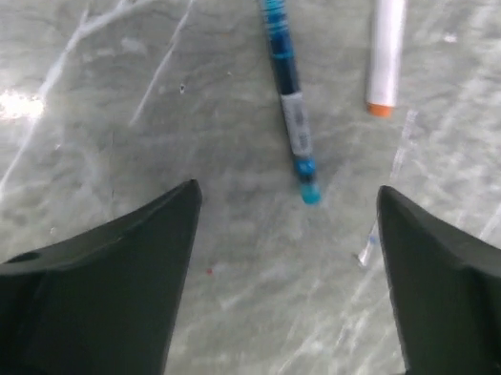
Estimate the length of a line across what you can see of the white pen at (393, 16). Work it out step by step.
Real size ≈ 1.4 cm
Opposite edges: (374, 15), (405, 17)
Apparent size = sqrt((405 - 374)^2 + (17 - 15)^2) = 31 px
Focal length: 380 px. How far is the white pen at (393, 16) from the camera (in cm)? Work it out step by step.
Distance from the camera = focal length * real size / apparent size = 380 * 1.4 / 31 = 17.2 cm
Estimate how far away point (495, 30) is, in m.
0.22
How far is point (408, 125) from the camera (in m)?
0.21
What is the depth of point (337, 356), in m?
0.26
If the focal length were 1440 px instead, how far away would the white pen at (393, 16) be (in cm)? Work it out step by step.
Distance from the camera = focal length * real size / apparent size = 1440 * 1.4 / 31 = 65.0 cm
